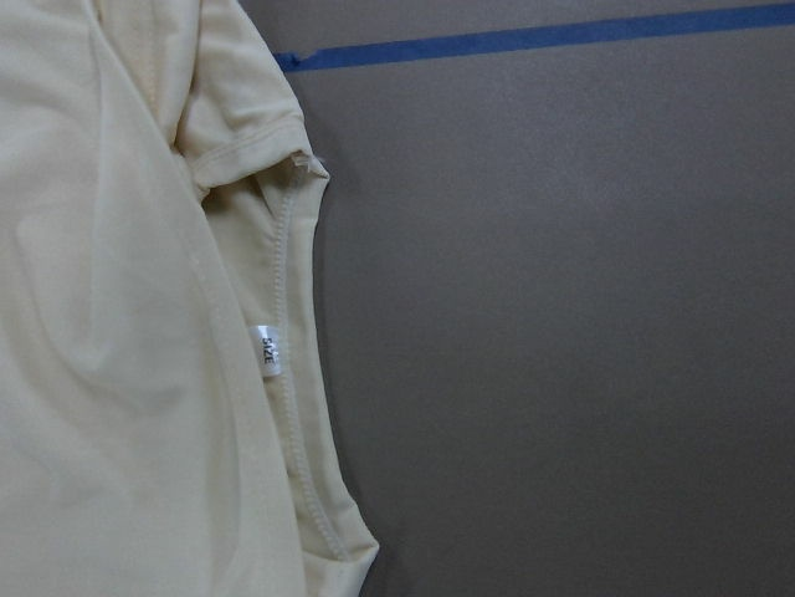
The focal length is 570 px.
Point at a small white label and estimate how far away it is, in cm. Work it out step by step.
Location: (263, 335)
Edges: (263, 326), (266, 376)
Size in the image = √((266 − 263)² + (376 − 326)²) = 50 px
Actual size ≈ 2.0 cm
Distance = focal length × actual size ÷ size in the image = 570 × 2.0 ÷ 50 = 22.8 cm
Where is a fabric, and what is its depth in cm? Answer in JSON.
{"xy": [167, 472], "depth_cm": 22.2}
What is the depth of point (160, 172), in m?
0.236
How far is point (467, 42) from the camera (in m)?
0.252
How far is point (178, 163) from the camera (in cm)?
23.9
